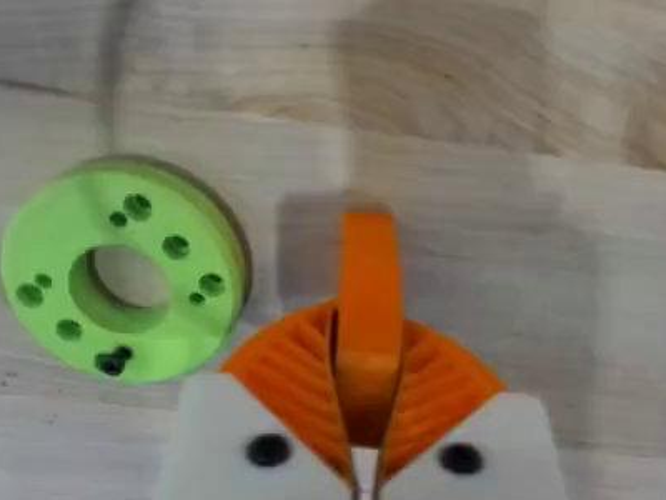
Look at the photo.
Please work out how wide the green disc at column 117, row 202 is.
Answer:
approx. 8.4cm
